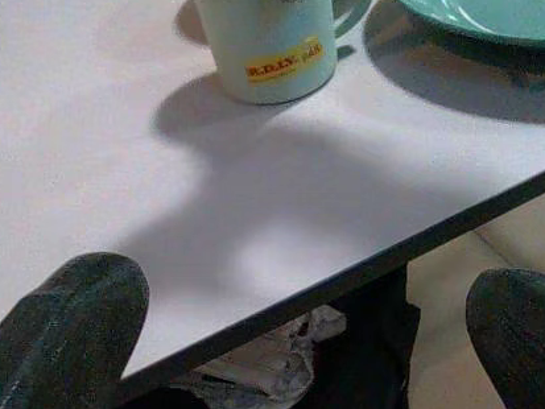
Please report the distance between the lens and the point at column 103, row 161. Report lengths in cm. 31.5 cm
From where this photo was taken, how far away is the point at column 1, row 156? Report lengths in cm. 34.3 cm
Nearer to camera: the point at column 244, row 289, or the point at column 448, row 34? the point at column 244, row 289
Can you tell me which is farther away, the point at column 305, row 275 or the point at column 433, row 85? the point at column 433, row 85
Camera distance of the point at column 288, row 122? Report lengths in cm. 30.3 cm
